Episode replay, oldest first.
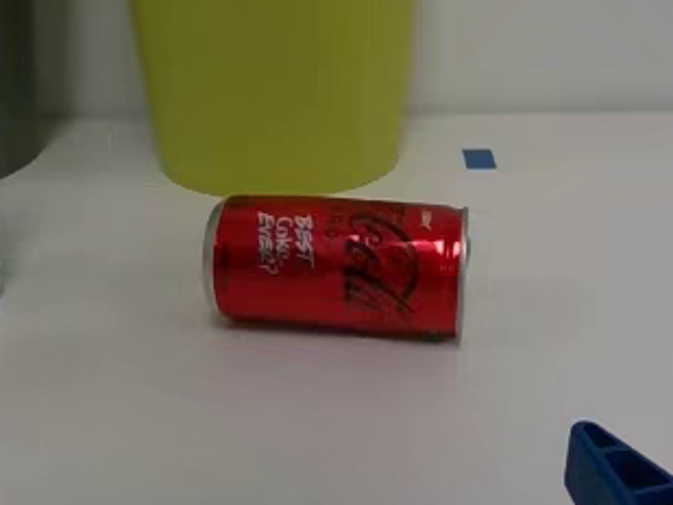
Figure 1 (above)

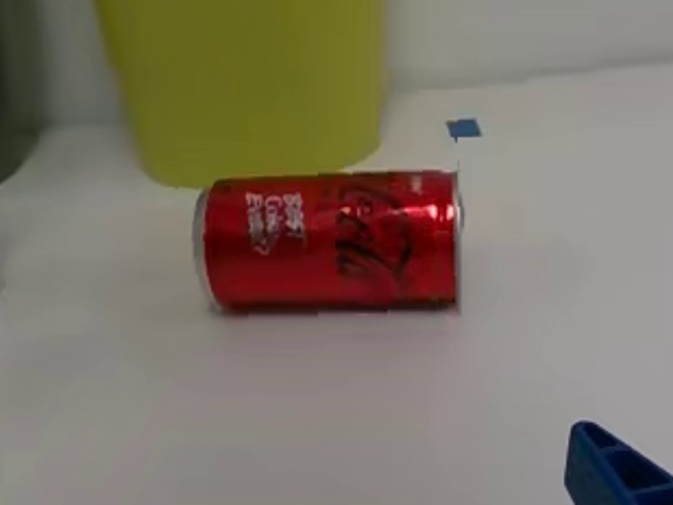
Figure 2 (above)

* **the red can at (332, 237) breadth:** 2.2 inches
